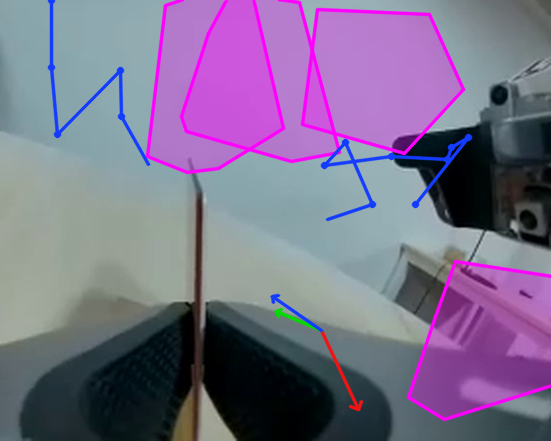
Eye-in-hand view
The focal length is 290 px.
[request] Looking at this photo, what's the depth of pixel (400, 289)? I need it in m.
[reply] Roughly 1.82 meters.
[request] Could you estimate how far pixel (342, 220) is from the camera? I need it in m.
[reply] 1.53 meters or so.
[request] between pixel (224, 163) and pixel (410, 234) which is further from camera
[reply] My answer is pixel (410, 234).
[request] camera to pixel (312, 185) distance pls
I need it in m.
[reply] 1.42 meters.
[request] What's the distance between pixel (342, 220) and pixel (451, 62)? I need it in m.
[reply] Somewhere around 1.07 meters.
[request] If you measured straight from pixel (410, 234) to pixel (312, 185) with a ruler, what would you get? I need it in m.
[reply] That's roughly 0.69 meters.
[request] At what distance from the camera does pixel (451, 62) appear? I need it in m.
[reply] 1.46 meters, roughly.
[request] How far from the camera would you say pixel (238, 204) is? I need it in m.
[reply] Roughly 1.34 meters from the viewpoint.
